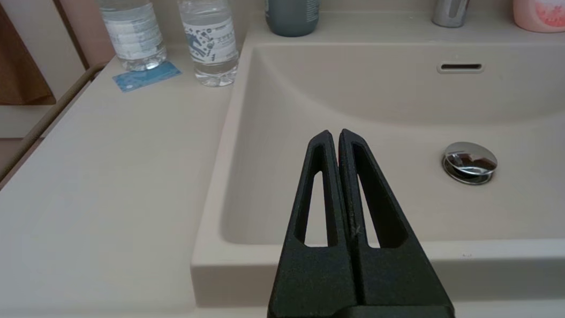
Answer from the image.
### Could you estimate how far pixel (451, 164) is from the camera in centimetres?
43.4 centimetres or so.

### What's the depth of pixel (260, 136) in this frame in centimetres?
I'd say 36.9 centimetres.

### Estimate how far from the lens pixel (424, 106) is. (Unit: centimetres)
The camera is 49.1 centimetres from pixel (424, 106).

